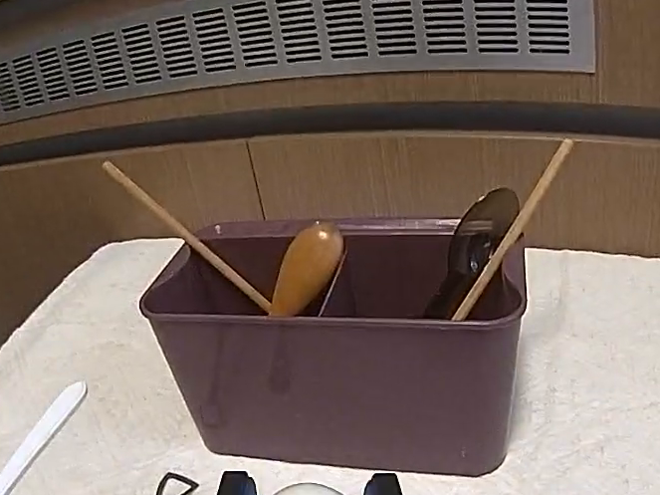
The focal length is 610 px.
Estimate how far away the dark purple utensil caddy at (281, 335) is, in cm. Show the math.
Physical span ≈ 17.5 cm
Endpoints: (152, 327), (516, 352)
Span in the image = √((516 − 152)² + (352 − 327)²) = 365 px
Distance from the camera = focal length × physical span ÷ span in the image = 610 × 17.5 ÷ 365 = 29.2 cm
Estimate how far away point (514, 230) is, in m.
0.29
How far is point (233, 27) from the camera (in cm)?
44.5
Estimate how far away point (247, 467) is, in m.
0.35
